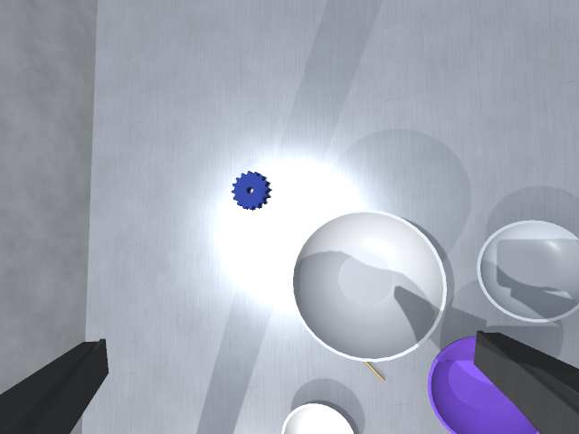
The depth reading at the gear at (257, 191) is 45.6 cm.
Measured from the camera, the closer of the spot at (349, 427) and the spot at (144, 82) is the spot at (349, 427).
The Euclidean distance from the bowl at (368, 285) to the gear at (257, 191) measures 17.1 cm.
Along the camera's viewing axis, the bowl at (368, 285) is 43.1 cm out.
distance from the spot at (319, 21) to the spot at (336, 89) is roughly 9.2 cm
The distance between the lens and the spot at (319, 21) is 46.8 cm.
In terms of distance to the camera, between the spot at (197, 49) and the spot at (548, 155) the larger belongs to the spot at (197, 49).
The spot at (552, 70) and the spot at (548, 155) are 9.1 cm apart.
